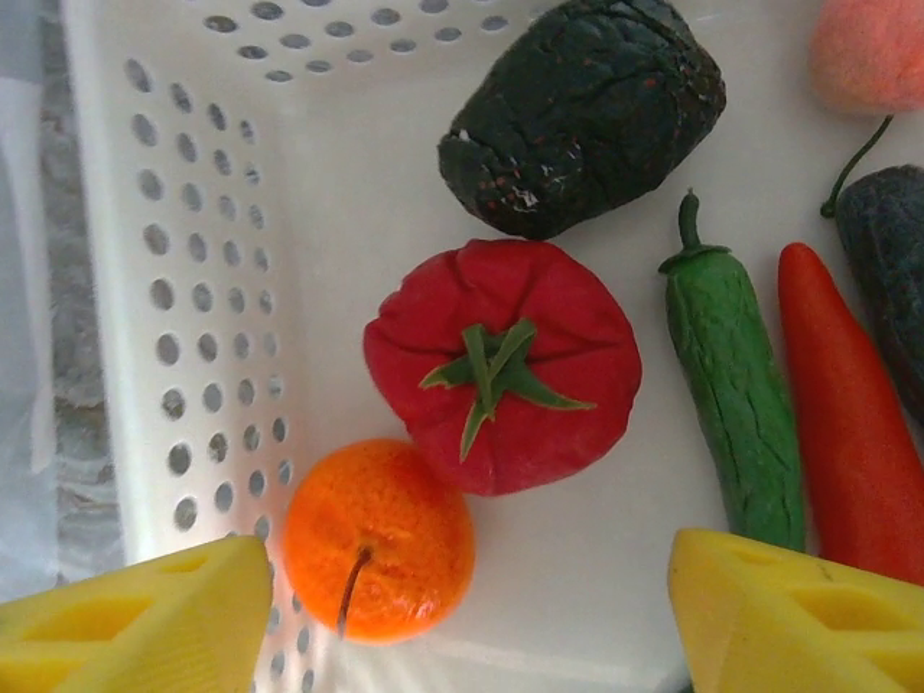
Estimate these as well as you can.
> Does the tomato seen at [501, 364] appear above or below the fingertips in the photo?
In the photo, the tomato seen at [501, 364] is above the fingertips.
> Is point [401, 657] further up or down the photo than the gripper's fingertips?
In the photo, point [401, 657] appears further down.
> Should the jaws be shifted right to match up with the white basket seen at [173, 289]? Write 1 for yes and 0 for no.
0
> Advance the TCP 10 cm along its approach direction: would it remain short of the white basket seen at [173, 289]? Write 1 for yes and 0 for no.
0
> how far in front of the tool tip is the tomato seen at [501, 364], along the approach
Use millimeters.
The tomato seen at [501, 364] is 46 mm ahead.
